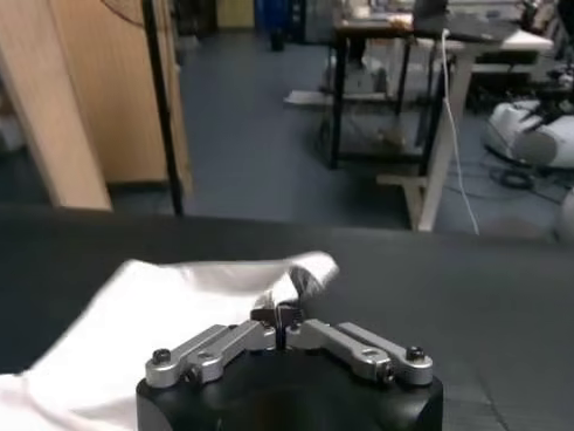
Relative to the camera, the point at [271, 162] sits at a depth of 2.35m.
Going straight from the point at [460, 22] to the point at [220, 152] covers 1.56m.
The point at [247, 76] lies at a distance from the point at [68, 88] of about 3.08m.
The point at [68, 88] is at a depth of 1.15m.
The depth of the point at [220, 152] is 2.47m.
